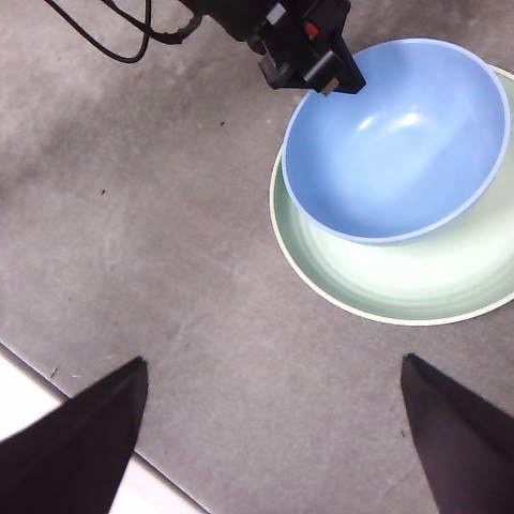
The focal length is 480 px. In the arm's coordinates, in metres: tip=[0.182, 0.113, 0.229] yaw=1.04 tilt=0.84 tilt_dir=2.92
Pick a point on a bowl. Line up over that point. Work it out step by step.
Bowl: pixel (394, 139)
Going straight down, the gripper lands at: (379, 431)
Offset right in the picture ~ 0.031 m
Offset up in the picture ~ 0.197 m
Picture right, in the arm's axes = (cos(yaw), sin(yaw)) = (cos(1.04), sin(1.04)) = (0.506, 0.862)
Picture up, in the arm's axes = (-sin(yaw), cos(yaw)) = (-0.862, 0.506)
Move = offset right * picture right + offset up * picture up = 0.031 * (0.506, 0.862) + 0.197 * (-0.862, 0.506) = (-0.154, 0.126) m
Target = tip + move = (0.182, 0.113) + (-0.154, 0.126) = (0.028, 0.239) m
Distance to move = sqrt((-0.154)**2 + 0.126**2) = 0.199 m
Lined up before moving (within 0.02 m)? 0.199 >= 0.02, so no
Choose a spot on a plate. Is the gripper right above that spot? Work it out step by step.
Plate: pixel (458, 284)
Going straight down, the gripper lands at: (379, 431)
Offset right in the picture ~ 0.060 m
Offset up in the picture ~ 0.090 m
Picture right, in the arm's axes = (cos(yaw), sin(yaw)) = (cos(1.04), sin(1.04)) = (0.506, 0.862)
Picture up, in the arm's axes = (-sin(yaw), cos(yaw)) = (-0.862, 0.506)
Move = offset right * picture right + offset up * picture up = 0.060 * (0.506, 0.862) + 0.090 * (-0.862, 0.506) = (-0.047, 0.097) m
Target = tip + move = (0.182, 0.113) + (-0.047, 0.097) = (0.135, 0.210) m
Distance to move = sqrt((-0.047)**2 + 0.097**2) = 0.108 m
Lined up (within 0.02 m)? 0.108 >= 0.02, so no
